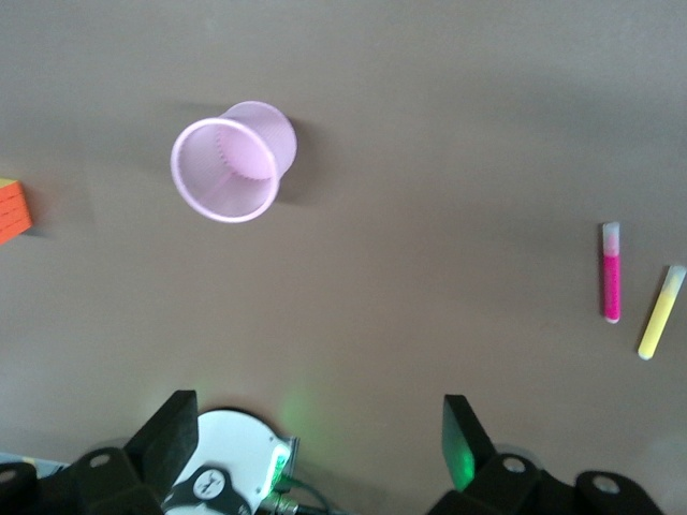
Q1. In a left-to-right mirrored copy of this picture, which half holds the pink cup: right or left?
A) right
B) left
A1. A

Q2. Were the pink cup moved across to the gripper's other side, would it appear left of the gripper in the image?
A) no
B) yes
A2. A

